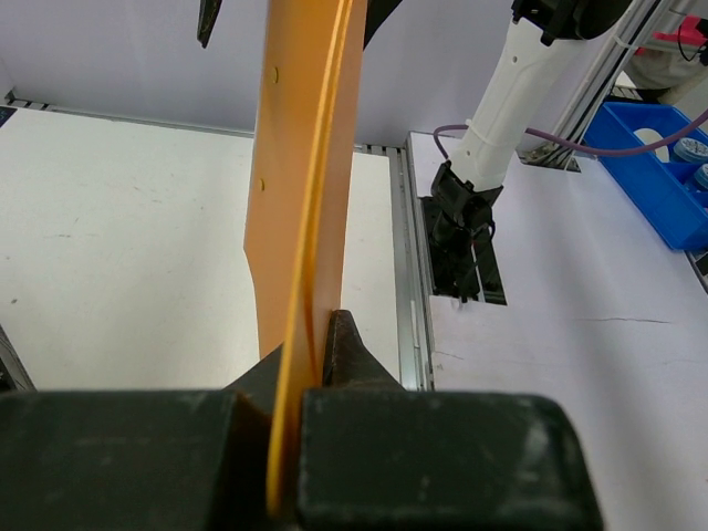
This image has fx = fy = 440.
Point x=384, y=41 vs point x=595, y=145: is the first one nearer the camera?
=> Yes
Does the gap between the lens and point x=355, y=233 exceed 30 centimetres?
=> Yes
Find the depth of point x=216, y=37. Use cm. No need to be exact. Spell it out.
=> Seventy-two centimetres
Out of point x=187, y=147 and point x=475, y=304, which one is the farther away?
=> Point x=187, y=147
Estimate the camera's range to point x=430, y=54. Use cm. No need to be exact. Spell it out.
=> Seventy-four centimetres
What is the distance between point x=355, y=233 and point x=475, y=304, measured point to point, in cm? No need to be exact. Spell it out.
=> Twenty-one centimetres
